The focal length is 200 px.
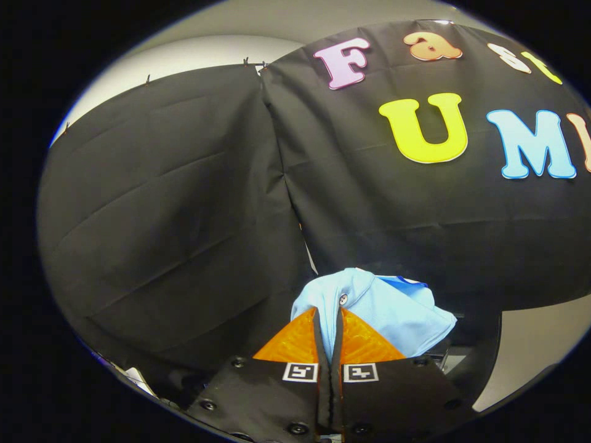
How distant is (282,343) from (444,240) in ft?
2.56

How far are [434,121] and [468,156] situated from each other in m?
0.19

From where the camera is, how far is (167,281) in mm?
593

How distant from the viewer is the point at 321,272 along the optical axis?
93.8cm

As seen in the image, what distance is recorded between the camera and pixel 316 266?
93.9 centimetres

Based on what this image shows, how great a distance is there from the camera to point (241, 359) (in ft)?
0.22

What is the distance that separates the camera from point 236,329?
2.467 feet

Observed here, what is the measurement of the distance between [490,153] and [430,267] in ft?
1.91

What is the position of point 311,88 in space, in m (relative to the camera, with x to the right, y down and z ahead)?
(0.035, -0.676, 0.709)

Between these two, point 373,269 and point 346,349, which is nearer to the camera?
point 346,349

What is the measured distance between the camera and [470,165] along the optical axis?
480mm

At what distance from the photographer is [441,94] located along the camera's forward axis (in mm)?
433

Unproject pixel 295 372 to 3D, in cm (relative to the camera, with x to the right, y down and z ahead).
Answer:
(-0.4, 6.9, 5.9)

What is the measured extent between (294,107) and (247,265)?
2.636ft

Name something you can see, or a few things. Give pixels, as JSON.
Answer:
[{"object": "pale strip", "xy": [542, 344]}]

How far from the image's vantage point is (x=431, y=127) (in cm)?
52.5

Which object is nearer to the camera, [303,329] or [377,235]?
[303,329]

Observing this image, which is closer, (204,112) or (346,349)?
(346,349)
